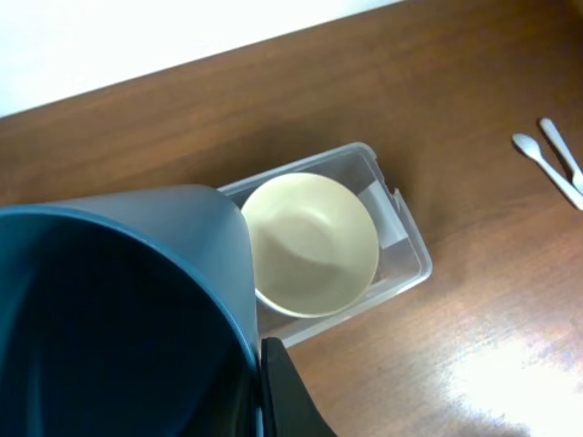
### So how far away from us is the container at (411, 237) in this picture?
Roughly 493 millimeters.

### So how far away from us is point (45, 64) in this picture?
Roughly 479 millimeters.

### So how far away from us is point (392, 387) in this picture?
Roughly 515 millimeters.

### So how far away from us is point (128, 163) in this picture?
Roughly 533 millimeters.

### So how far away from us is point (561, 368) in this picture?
Roughly 574 millimeters.

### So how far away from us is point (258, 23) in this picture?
Roughly 608 millimeters.

